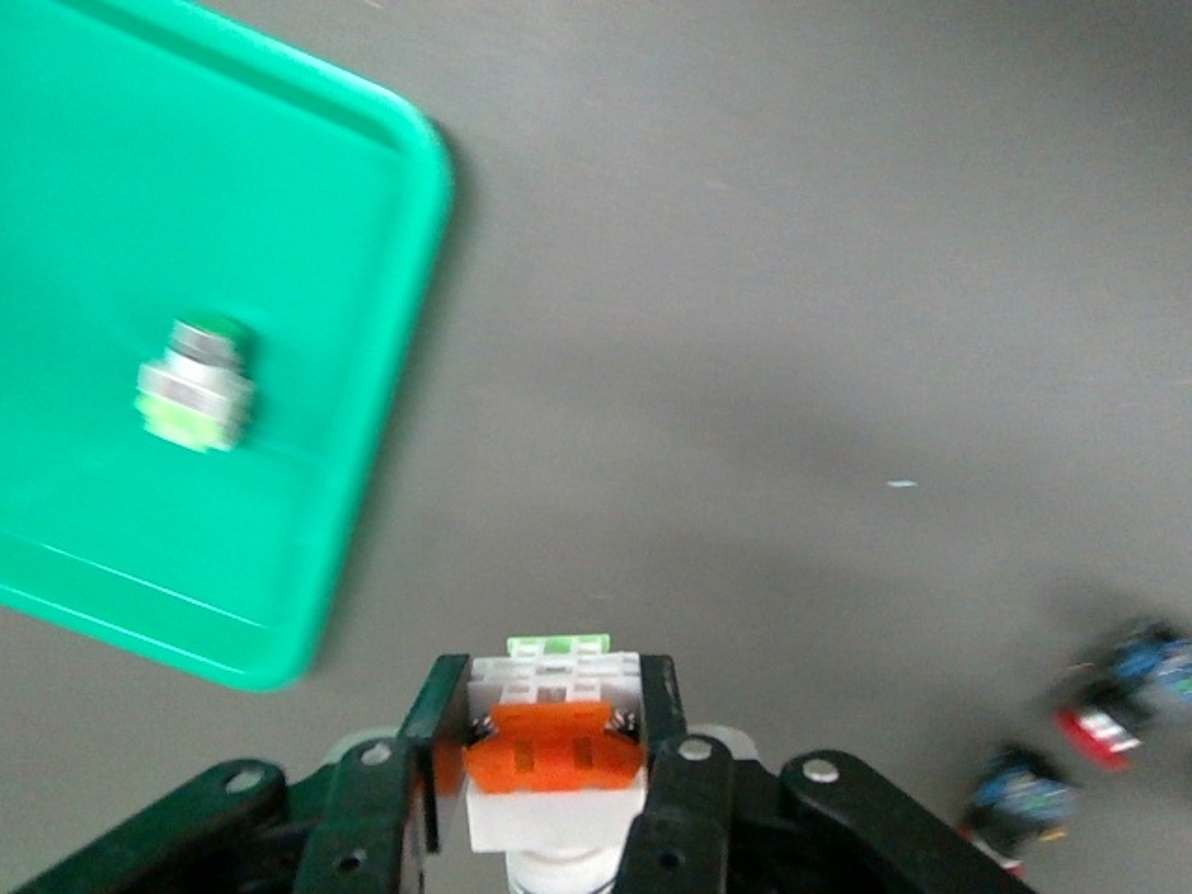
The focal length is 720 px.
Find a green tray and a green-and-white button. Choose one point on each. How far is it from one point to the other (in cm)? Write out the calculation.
Green tray: pixel (114, 166), depth ≈ 33.8 cm
Green-and-white button: pixel (196, 382), depth ≈ 34.3 cm
Offset in the image plane ≈ 10.8 cm
Depth offset = 34.3 - 33.8 = 0.5 cm
Distance = √(offset in the image plane² + depth offset²) = √(10.8² + 0.5²) = 10.8 cm
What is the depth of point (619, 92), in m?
0.31
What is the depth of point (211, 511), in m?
0.40
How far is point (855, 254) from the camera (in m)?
0.33
